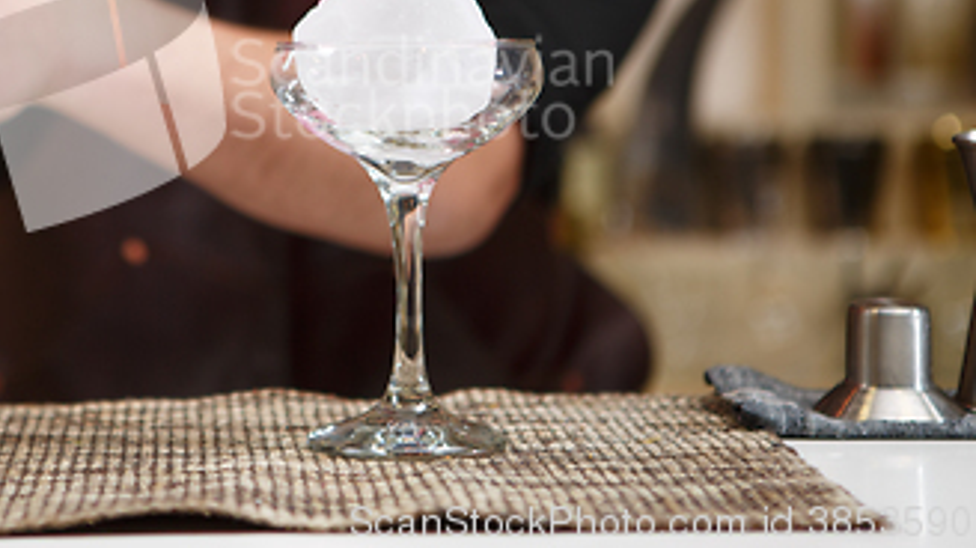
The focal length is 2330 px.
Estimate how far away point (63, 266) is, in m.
1.365
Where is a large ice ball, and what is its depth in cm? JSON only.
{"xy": [397, 49], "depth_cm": 84.5}
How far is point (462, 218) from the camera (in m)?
1.219
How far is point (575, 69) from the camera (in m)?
1.231
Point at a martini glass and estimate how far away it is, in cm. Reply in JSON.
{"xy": [406, 168], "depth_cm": 88.0}
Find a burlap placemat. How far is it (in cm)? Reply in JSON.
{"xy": [257, 472], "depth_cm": 83.6}
